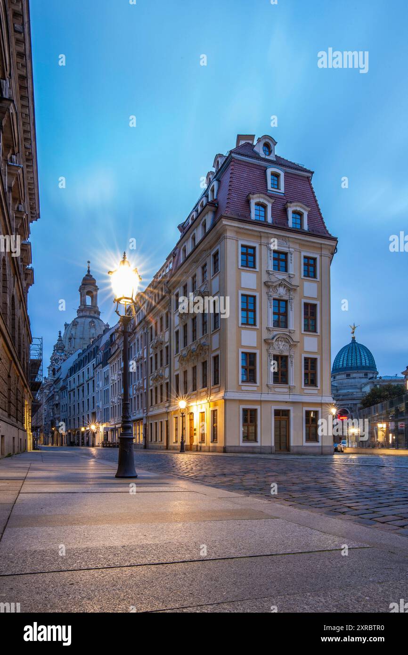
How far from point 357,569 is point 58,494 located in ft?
17.0

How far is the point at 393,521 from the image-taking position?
5.79 m

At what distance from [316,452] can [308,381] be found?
15.8ft

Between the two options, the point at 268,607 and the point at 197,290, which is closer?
the point at 268,607

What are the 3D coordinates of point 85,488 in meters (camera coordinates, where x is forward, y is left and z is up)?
(8.47, 1.95, -2.66)

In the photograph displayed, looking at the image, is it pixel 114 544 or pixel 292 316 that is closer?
pixel 114 544

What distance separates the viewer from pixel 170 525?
5121 millimetres

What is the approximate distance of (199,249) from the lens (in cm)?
3834

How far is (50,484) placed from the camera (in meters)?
9.06

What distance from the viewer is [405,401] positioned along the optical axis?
109 feet

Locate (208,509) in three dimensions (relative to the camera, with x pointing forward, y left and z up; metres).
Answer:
(6.31, -0.05, -2.23)

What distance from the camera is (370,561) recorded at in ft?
12.5

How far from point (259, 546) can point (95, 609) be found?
1.86m

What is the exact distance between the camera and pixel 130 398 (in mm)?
66438

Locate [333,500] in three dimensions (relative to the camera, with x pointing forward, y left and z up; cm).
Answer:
(770, -195, -259)

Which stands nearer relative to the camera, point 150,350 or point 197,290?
point 197,290

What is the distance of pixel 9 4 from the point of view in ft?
57.6

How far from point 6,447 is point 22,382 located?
1221 centimetres

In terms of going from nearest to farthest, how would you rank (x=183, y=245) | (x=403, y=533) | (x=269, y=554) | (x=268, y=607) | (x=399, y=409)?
(x=268, y=607)
(x=269, y=554)
(x=403, y=533)
(x=399, y=409)
(x=183, y=245)

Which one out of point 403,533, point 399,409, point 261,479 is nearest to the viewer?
point 403,533

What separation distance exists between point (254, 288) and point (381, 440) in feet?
48.2

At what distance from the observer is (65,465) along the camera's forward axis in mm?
16109

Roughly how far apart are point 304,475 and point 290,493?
453 centimetres
